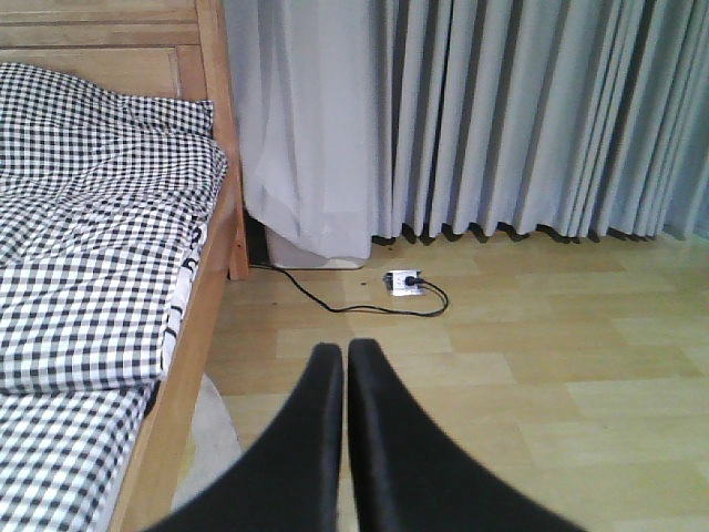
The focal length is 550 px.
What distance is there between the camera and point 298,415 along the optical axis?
3.42 inches

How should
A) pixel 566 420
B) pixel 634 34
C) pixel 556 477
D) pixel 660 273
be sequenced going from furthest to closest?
1. pixel 660 273
2. pixel 634 34
3. pixel 566 420
4. pixel 556 477

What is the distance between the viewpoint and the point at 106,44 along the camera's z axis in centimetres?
143.2

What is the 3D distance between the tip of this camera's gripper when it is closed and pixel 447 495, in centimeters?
6.0

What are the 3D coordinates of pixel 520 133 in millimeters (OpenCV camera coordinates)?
(572, -356, 1785)

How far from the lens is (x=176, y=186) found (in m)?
1.12

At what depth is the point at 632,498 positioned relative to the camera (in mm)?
1082

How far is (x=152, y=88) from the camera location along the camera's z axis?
56.43 inches

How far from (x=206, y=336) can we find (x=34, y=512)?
1.884 feet

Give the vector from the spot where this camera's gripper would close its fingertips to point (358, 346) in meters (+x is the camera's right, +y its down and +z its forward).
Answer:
(0.003, -0.007, 0.002)

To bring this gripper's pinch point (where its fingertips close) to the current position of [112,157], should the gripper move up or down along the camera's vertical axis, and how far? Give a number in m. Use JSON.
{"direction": "up", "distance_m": 0.231}

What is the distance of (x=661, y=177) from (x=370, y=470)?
2.13 metres

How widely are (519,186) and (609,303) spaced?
481 mm

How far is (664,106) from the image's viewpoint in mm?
1744

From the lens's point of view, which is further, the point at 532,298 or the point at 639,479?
the point at 532,298

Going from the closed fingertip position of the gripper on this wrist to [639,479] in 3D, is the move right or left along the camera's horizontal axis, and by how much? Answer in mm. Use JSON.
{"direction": "right", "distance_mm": 600}

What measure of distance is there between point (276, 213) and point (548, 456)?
3.178 ft

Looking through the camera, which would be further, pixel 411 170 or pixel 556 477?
pixel 411 170

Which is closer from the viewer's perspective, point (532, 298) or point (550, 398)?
point (550, 398)

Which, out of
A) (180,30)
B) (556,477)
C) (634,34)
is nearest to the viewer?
(556,477)

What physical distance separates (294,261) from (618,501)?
1102 millimetres

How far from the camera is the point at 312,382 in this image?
102 mm

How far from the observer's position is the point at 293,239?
1.71 m

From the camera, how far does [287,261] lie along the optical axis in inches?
71.22

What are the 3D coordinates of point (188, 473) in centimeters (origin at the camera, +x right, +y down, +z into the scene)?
(-32.5, 48.5, 116.6)

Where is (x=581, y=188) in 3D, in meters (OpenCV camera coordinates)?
(0.802, -0.184, 1.864)

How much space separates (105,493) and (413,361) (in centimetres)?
89.9
